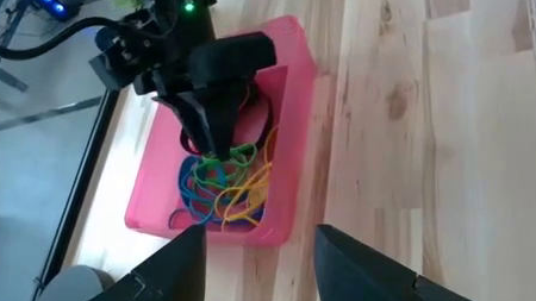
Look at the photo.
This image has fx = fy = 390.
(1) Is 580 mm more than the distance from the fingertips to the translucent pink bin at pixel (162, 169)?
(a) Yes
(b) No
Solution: (a)
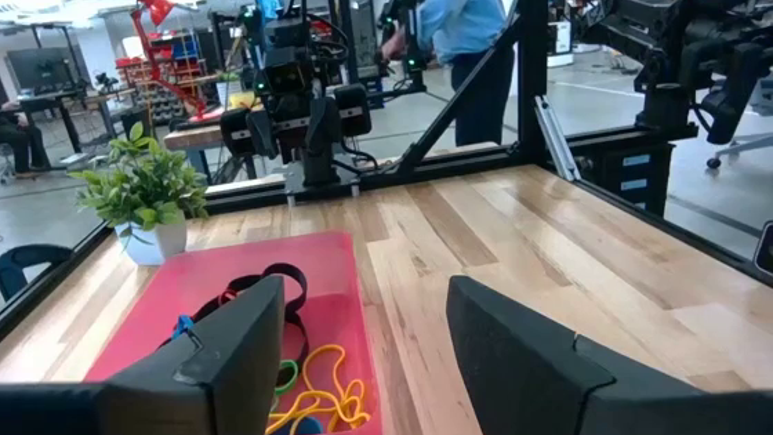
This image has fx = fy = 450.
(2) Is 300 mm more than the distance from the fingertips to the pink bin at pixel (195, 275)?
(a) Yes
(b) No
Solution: (b)
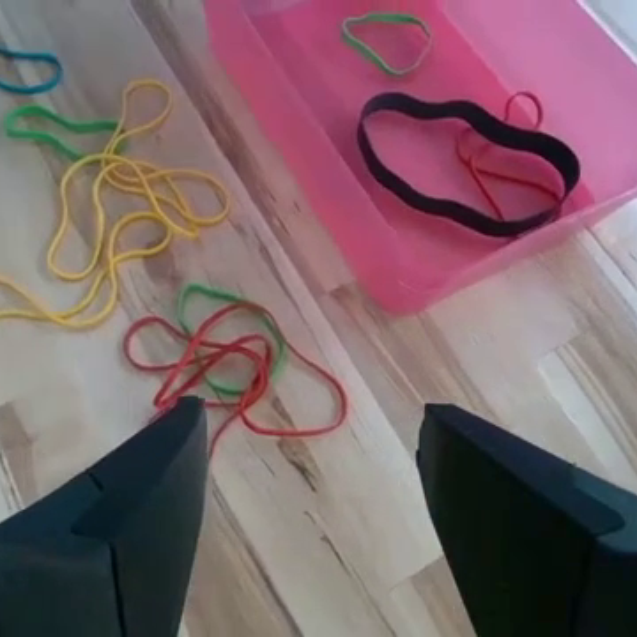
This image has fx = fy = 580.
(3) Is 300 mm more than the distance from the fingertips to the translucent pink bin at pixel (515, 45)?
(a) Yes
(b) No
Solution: (b)
